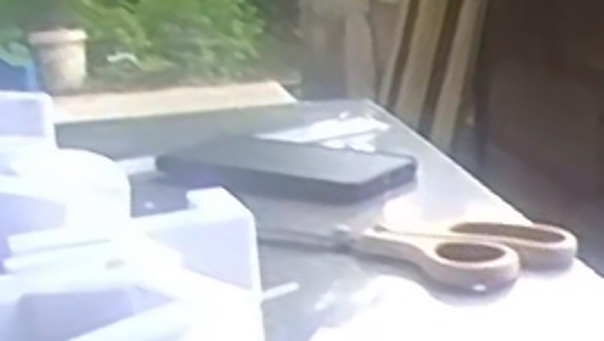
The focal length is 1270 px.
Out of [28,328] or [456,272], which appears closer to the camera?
[28,328]

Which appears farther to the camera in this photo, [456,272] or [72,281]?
[456,272]

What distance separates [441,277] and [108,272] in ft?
0.544

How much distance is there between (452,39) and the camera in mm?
2239

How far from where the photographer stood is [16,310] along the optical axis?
47.4 centimetres

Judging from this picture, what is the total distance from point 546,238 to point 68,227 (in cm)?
22.9

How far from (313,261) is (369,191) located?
0.126 metres

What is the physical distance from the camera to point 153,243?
53.0cm

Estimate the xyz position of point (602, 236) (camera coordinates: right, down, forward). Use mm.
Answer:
(558, 123, 2360)

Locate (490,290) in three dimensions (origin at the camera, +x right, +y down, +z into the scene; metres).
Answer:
(0.085, 0.054, 0.574)

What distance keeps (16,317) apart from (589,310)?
11.15 inches

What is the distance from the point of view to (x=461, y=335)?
61.1 centimetres

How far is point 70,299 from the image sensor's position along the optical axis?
0.476m

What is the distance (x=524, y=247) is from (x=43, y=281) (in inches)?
9.08

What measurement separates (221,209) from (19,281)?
0.112m

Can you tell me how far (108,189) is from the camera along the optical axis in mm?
637

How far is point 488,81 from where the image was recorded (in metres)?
2.238

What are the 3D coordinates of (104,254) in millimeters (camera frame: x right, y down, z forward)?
(-82, 35, 522)

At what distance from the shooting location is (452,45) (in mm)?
2227

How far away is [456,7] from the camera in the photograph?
219.9 centimetres
